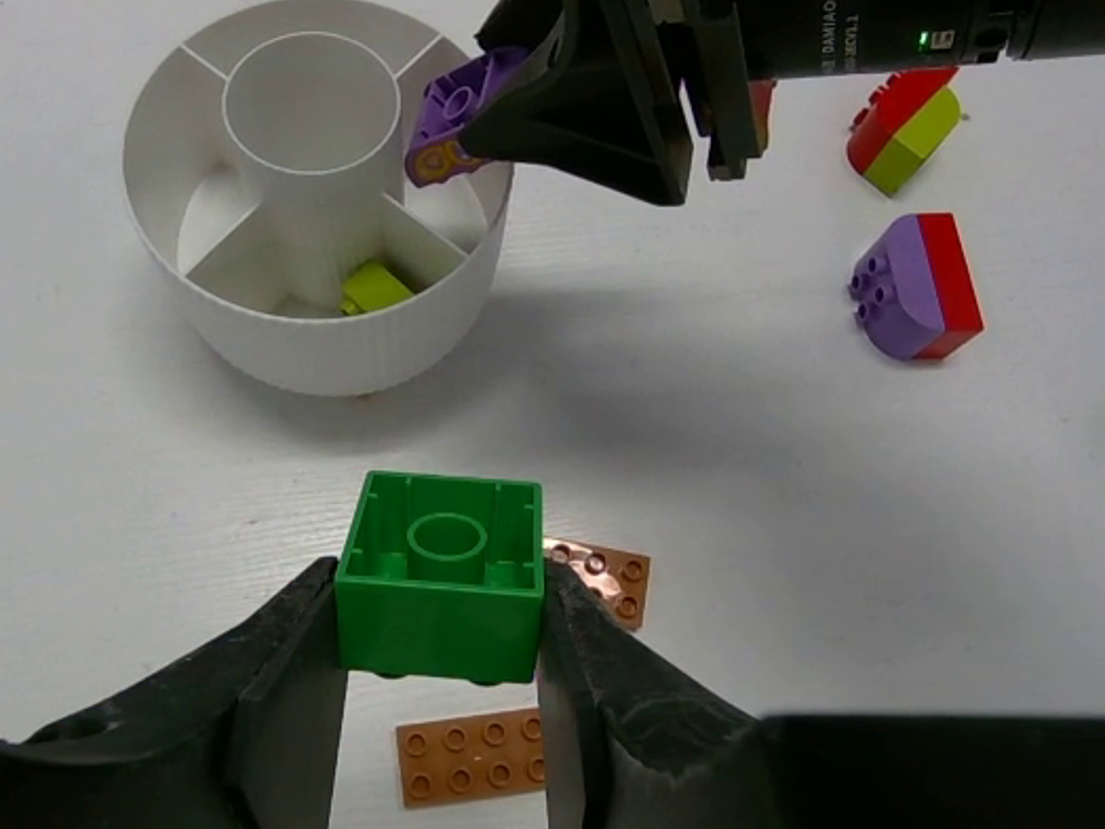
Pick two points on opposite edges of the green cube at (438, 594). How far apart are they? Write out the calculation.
Actual size ≈ 3.4 cm
Endpoints: (432, 676), (449, 478)
Size in pixels = √((449 − 432)² + (676 − 478)²) = 199 px
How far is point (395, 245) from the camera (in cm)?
32.8
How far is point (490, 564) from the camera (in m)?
0.146
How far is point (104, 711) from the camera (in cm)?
8.2
